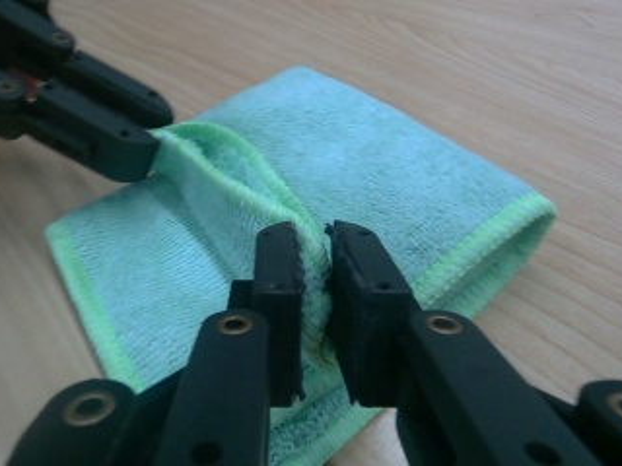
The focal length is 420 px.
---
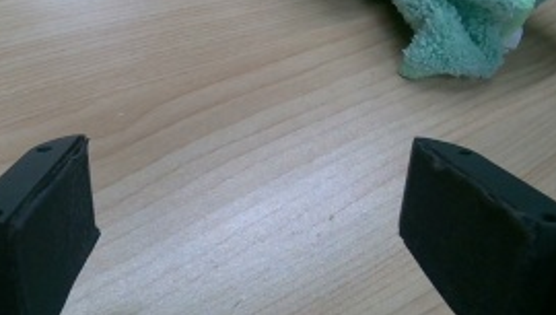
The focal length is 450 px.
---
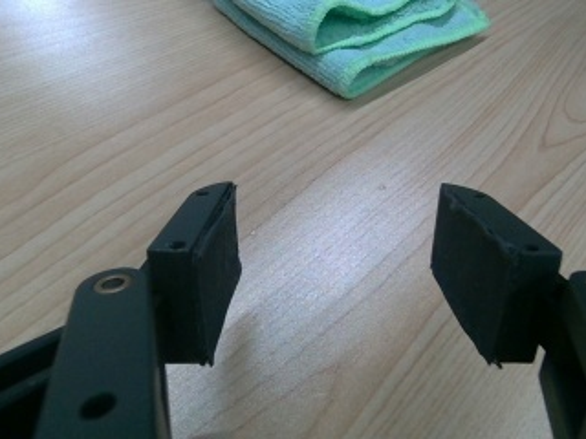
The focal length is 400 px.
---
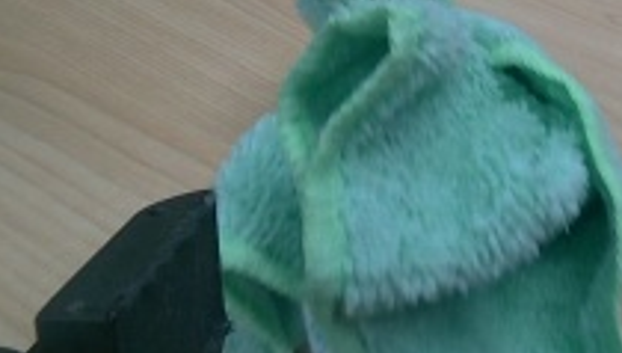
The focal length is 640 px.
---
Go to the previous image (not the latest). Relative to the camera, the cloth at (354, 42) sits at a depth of 7.4 in.
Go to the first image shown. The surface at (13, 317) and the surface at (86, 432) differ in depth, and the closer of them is the surface at (86, 432).
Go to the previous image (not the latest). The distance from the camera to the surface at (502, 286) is 2.9 in.
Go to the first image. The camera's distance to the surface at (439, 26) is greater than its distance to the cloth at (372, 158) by 5.1 in.
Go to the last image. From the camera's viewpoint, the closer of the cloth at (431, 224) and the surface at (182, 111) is the cloth at (431, 224).
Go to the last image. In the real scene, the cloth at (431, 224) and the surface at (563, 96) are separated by 1.5 in, point to point.
